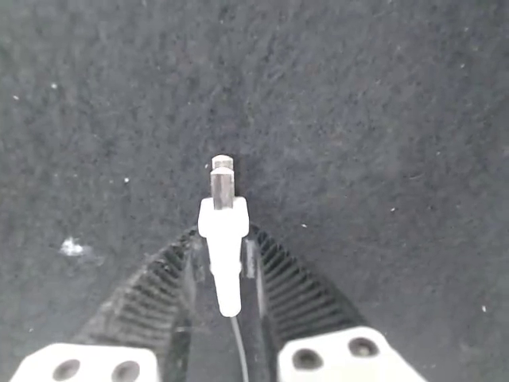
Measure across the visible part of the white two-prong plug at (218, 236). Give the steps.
Actual size ≈ 1.3 cm
Edge pixels: (202, 236), (244, 236)
Size in pixels = 244 − 202 = 42 px
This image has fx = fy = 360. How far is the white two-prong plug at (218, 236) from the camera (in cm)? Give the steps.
Depth = focal length × actual size ÷ size in pixels = 360 × 1.3 ÷ 42 = 11.1 cm
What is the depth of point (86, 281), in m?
0.123
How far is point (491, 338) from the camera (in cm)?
14.1
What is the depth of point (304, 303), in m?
0.088
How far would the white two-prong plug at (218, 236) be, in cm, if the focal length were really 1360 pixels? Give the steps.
Depth = focal length × actual size ÷ size in pixels = 1360 × 1.3 ÷ 42 = 42.1 cm
